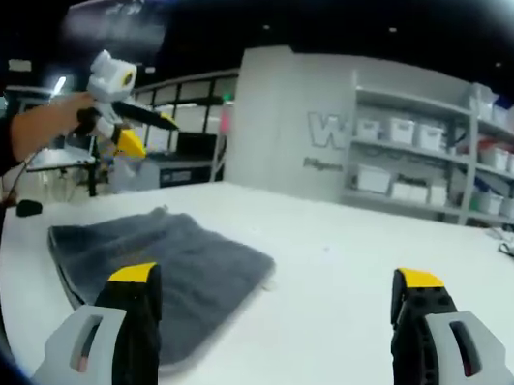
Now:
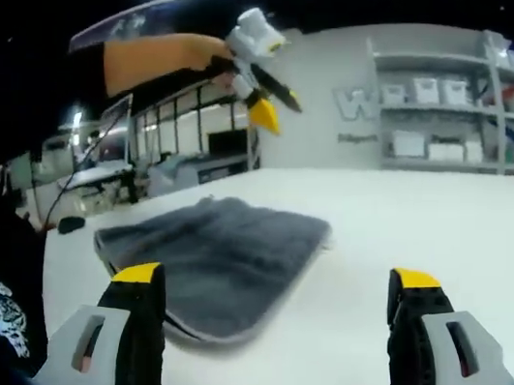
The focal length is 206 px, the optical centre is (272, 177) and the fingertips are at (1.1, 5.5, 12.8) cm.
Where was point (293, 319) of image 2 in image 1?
[223, 357]
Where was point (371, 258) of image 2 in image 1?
[312, 301]
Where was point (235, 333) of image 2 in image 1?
[169, 363]
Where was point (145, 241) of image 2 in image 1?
[95, 249]
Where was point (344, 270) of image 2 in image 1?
[283, 312]
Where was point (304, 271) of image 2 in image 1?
[240, 311]
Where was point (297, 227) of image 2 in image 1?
[241, 262]
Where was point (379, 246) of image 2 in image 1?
[322, 288]
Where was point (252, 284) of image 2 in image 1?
[188, 316]
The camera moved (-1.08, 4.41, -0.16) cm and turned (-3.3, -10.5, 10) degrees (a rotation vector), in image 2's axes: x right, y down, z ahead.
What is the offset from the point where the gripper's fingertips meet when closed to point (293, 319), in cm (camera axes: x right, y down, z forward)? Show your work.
In image 1: (223, 357)
Lens distortion: too large to triangulate
Depth by eye ≈ 15.9 cm
Right of the camera ≈ 2.0 cm
Down from the camera ≈ 13.5 cm
Offset = (right, down, depth) - fingertips = (2.0, 13.5, 15.9) - (1.1, 5.5, 12.8) = (0.9, 8.0, 3.1) cm
Is that point where the fingertips would close? no
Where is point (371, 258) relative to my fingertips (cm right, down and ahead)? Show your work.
In image 1: (312, 301)
Lens distortion: too large to triangulate
Depth by eye ≈ 24.4 cm
Right of the camera ≈ 13.7 cm
Down from the camera ≈ 11.3 cm
Offset = (right, down, depth) - fingertips = (13.7, 11.3, 24.4) - (1.1, 5.5, 12.8) = (12.6, 5.8, 11.6) cm
Is that point where the fingertips would close? no
